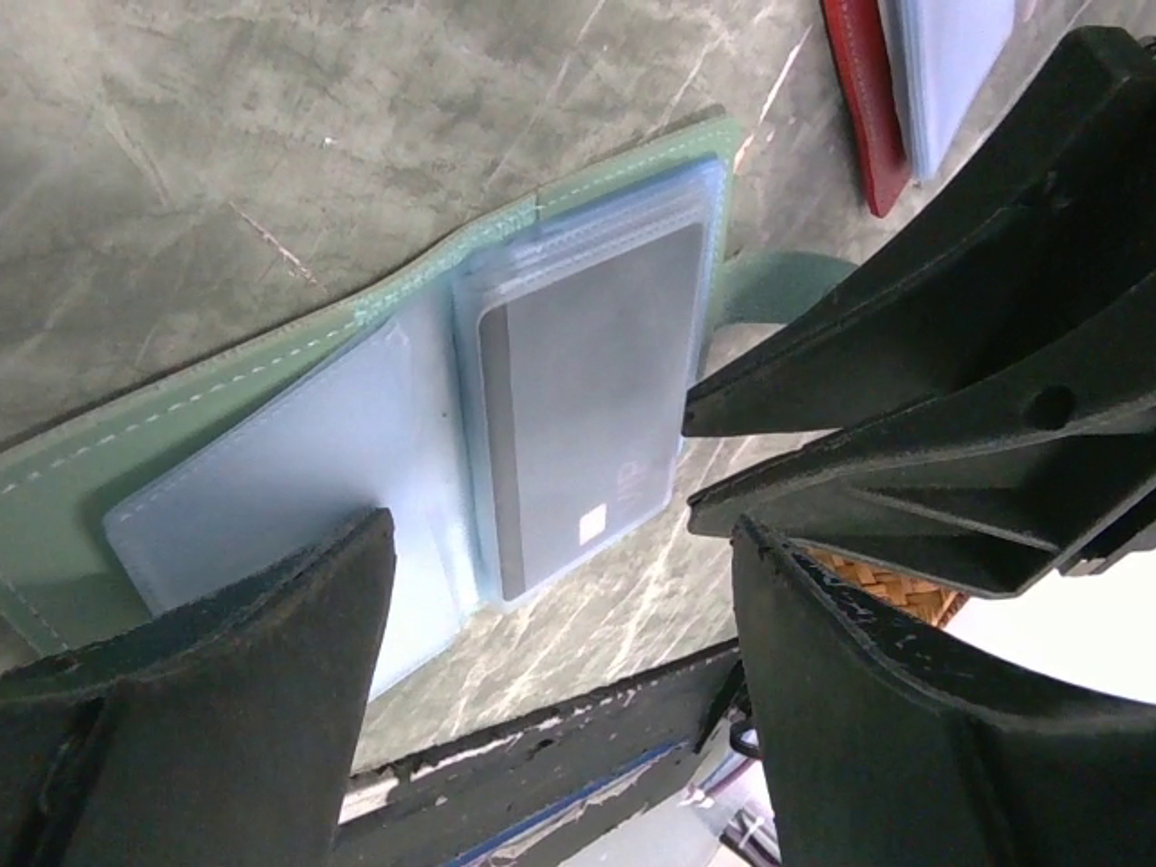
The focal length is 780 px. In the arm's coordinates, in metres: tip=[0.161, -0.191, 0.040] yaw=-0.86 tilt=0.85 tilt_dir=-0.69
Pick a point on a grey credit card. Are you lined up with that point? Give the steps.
Grey credit card: pixel (586, 410)
Spot straight below the gripper: (485, 475)
Gap right in the picture ~ 0.027 m
Gap up in the picture ~ 0.003 m
Picture right, in the arm's axes = (cos(yaw), sin(yaw)) = (cos(-0.86), sin(-0.86)) = (0.652, -0.758)
Picture up, in the arm's axes = (-sin(yaw), cos(yaw)) = (0.758, 0.652)
Move = gap right * picture right + gap up * picture up = 0.027 * (0.652, -0.758) + 0.003 * (0.758, 0.652) = (0.020, -0.019) m
Target = tip + move = (0.161, -0.191) + (0.020, -0.019) = (0.181, -0.210) m
Length of the move = sqrt(0.020**2 + (-0.019)**2) = 0.028 m
Lined up (within 0.02 m)? 0.028 >= 0.02, so no
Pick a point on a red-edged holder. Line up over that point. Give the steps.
Red-edged holder: pixel (864, 93)
Spot straight below the gripper: (485, 475)
Gap right in the picture ~ 0.138 m
Gap up in the picture ~ 0.041 m
Picture right, in the arm's axes = (cos(yaw), sin(yaw)) = (cos(-0.86), sin(-0.86)) = (0.652, -0.758)
Picture up, in the arm's axes = (-sin(yaw), cos(yaw)) = (0.758, 0.652)
Move = gap right * picture right + gap up * picture up = 0.138 * (0.652, -0.758) + 0.041 * (0.758, 0.652) = (0.121, -0.078) m
Target = tip + move = (0.161, -0.191) + (0.121, -0.078) = (0.282, -0.269) m
Length of the move = sqrt(0.121**2 + (-0.078)**2) = 0.144 m
Already lined up (within 0.02 m)? 0.144 >= 0.02, so no
